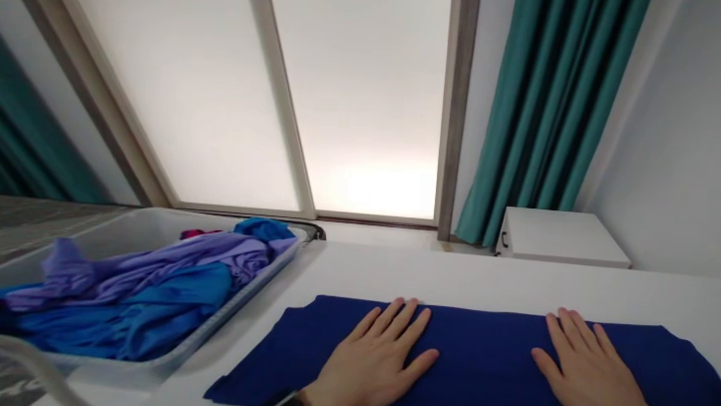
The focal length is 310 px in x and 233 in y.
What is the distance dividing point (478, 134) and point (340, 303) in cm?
106.4

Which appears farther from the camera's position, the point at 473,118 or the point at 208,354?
the point at 473,118

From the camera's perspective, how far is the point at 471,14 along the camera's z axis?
3.303ft

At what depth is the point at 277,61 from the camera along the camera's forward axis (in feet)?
4.957

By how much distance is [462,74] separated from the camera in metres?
1.157

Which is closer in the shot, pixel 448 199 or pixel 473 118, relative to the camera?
pixel 473 118

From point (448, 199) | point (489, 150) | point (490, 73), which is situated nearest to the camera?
point (490, 73)

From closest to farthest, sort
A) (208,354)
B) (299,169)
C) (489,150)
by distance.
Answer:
1. (208,354)
2. (489,150)
3. (299,169)

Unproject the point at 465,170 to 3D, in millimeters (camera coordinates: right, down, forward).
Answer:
(479, -200, 1392)

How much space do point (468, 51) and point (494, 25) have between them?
0.496 ft

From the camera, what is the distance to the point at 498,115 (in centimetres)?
110.1

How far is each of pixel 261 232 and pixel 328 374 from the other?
360 millimetres

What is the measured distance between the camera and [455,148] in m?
1.371

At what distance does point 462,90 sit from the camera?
120.3 centimetres

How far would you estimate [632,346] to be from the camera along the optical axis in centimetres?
33.5

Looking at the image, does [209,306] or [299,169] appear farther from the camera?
[299,169]

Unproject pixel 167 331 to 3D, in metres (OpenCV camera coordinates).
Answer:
(-0.207, 0.197, 0.470)

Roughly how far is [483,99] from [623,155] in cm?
69.4

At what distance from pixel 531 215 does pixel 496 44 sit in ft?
2.916

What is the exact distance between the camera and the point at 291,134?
6.059ft

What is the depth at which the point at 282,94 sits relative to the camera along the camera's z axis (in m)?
1.646

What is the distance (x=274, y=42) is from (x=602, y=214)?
1769 mm

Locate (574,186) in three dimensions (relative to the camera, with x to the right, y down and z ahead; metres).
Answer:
(0.918, -0.093, 1.168)
